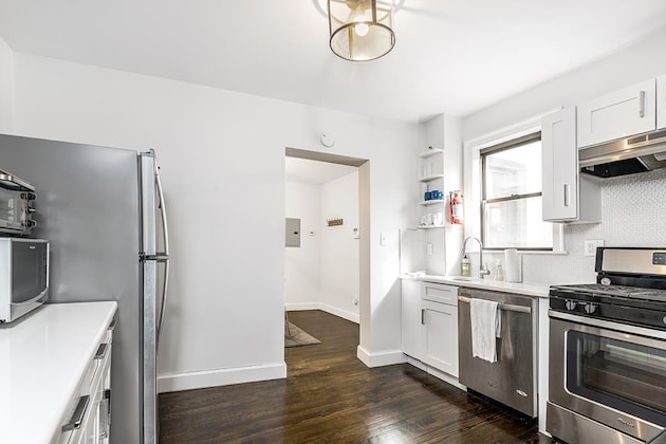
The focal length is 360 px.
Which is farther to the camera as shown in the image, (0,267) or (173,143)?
(173,143)

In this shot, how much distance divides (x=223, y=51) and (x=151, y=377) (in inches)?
84.3

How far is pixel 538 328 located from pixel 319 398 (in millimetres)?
1652

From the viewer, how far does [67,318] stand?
4.80 ft

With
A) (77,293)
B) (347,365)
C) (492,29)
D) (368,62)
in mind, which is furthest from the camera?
(347,365)

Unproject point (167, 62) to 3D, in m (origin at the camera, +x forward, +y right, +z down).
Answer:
(2.69, -1.25, -1.20)

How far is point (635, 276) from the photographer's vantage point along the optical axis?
2304 mm

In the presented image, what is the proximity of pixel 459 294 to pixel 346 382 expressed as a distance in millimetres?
1232

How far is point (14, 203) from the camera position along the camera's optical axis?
144 cm

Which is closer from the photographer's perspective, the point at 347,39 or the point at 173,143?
the point at 347,39

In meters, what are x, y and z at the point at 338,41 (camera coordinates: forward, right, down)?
(1.93, 0.03, -0.97)

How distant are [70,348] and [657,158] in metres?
3.08

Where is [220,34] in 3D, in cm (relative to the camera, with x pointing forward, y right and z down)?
(232, -73, -122)

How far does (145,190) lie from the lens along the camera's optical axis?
1.91 metres

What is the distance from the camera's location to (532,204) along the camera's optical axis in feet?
10.6

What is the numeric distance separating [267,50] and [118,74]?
1263 millimetres

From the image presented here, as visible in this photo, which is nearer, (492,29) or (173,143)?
(492,29)

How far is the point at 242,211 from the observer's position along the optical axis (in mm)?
3189

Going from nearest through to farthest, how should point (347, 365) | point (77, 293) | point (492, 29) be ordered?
point (77, 293) < point (492, 29) < point (347, 365)

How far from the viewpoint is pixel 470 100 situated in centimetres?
337

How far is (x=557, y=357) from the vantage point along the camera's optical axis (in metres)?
2.19

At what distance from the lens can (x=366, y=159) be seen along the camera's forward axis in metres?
3.73

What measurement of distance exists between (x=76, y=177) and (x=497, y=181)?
345 centimetres
